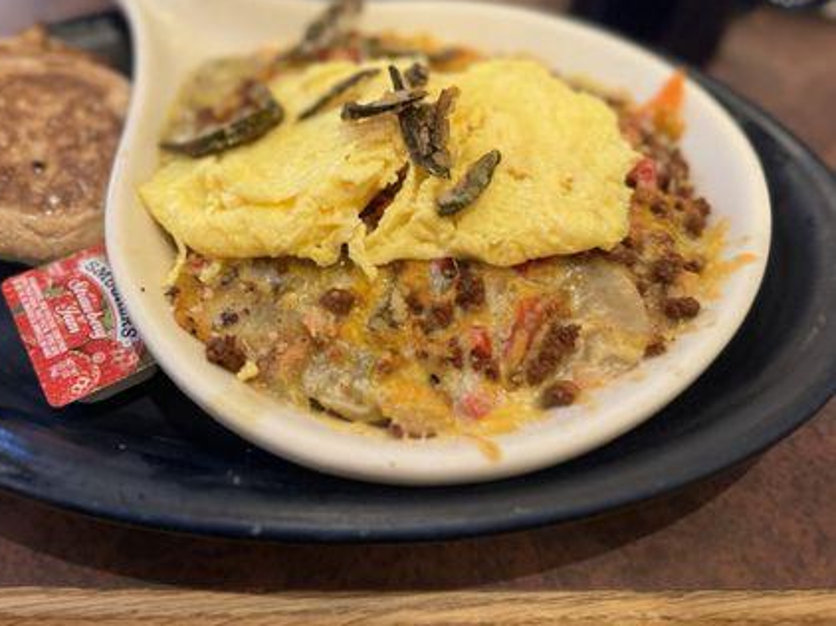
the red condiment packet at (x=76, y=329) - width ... 0.042 m
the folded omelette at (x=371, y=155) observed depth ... 0.367 m
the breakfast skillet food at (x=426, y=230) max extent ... 0.169 m
